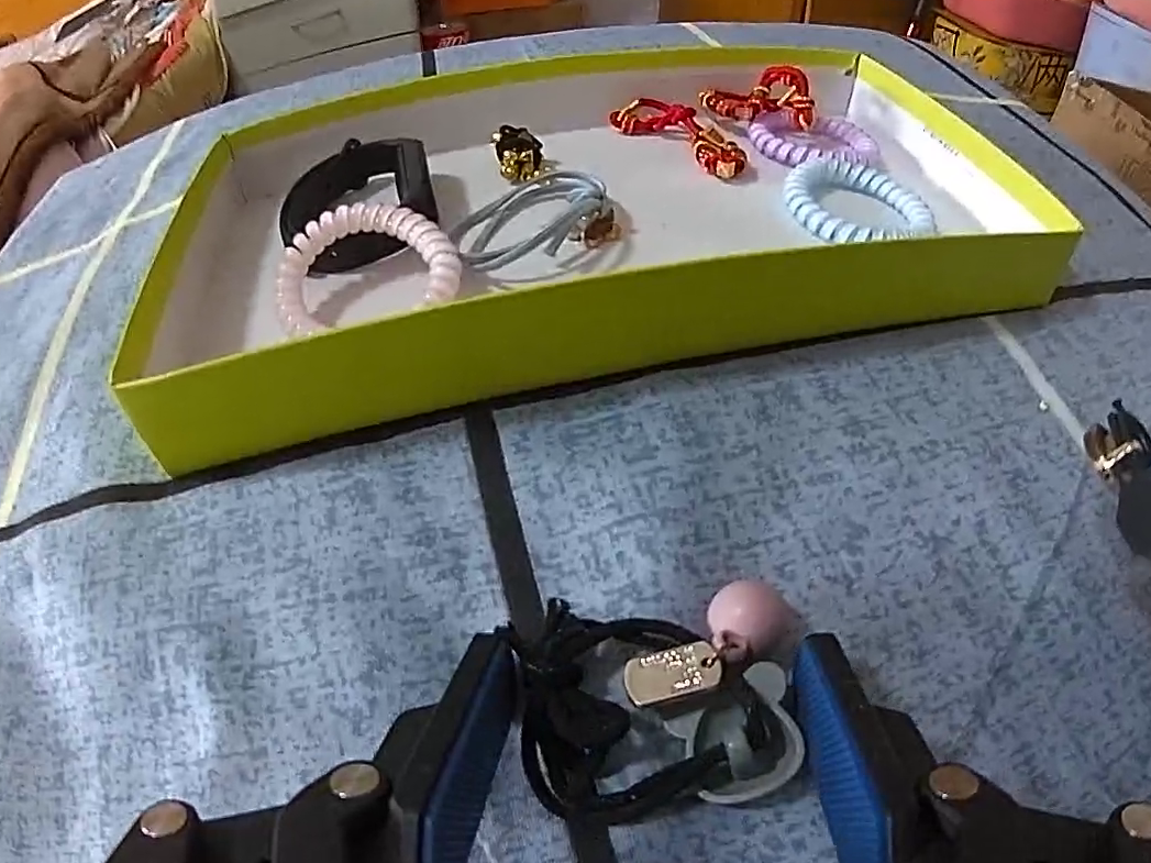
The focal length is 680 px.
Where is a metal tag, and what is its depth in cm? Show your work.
Position in the image: (675, 674)
Opposite edges: (625, 689), (721, 665)
Size in the image = sqrt((721 - 625)**2 + (689 - 665)**2) = 99 px
Actual size ~ 1.7 cm
Distance from the camera = focal length * actual size / size in the image = 680 * 1.7 / 99 = 11.7 cm
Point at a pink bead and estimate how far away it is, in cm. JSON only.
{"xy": [749, 615], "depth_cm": 11.9}
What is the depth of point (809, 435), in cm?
15.8
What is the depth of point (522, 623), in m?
0.13
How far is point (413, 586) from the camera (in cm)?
13.1
